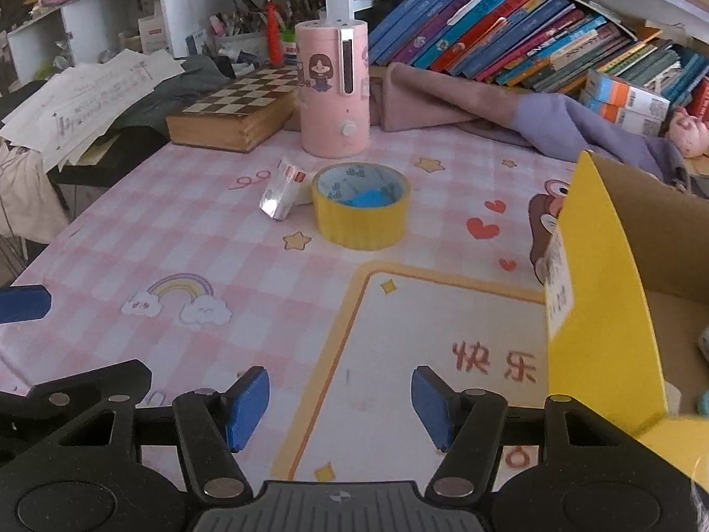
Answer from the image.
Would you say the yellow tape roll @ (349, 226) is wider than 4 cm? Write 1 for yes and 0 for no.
1

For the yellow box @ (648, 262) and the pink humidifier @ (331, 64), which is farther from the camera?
pink humidifier

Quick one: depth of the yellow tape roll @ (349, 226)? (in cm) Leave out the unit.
33.2

